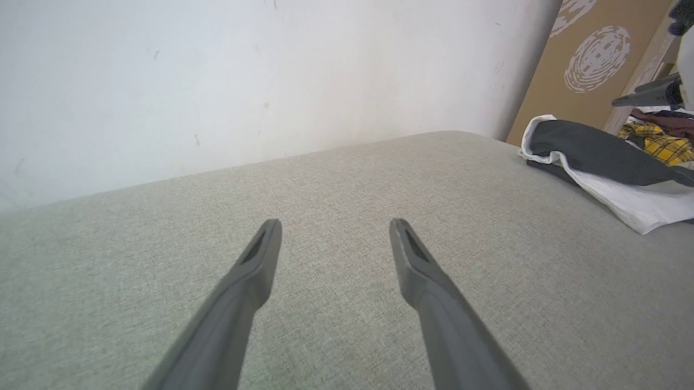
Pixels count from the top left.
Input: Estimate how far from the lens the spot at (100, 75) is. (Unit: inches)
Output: Approximately 13.3 inches.
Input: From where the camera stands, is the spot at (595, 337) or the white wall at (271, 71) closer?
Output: The spot at (595, 337).
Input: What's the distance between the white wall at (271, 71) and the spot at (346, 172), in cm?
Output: Approximately 25.3 centimetres.
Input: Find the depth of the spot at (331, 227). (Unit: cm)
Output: Approximately 23.1 centimetres.
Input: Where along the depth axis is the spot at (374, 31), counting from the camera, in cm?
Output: Approximately 52.5 centimetres.
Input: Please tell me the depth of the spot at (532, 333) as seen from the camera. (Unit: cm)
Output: Approximately 16.2 centimetres.
